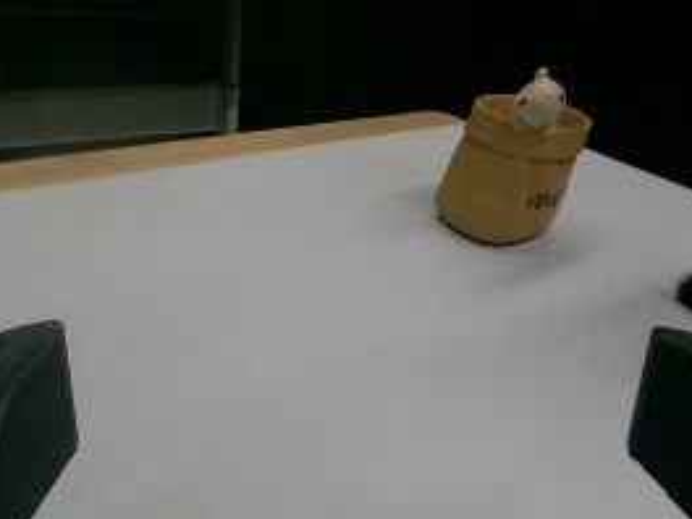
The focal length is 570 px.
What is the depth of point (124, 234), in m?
0.335
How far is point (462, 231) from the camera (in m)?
0.375
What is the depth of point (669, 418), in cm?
7.8
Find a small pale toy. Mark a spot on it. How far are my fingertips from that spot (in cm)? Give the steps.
Where the fingertips would meet: pixel (343, 353), depth: about 11.4 cm
Small pale toy: pixel (541, 98), depth: about 31.3 cm
Forward = object depth - fingertip depth = 31.3 - 11.4 = 19.9 cm
Right of the fingertips: about 12.7 cm
Down from the fingertips: about -12.7 cm
Total distance = sqrt(forward^2 + right^2 + down^2) = sqrt(19.9^2 + 12.7^2 + (-12.7)^2) = 26.8 cm
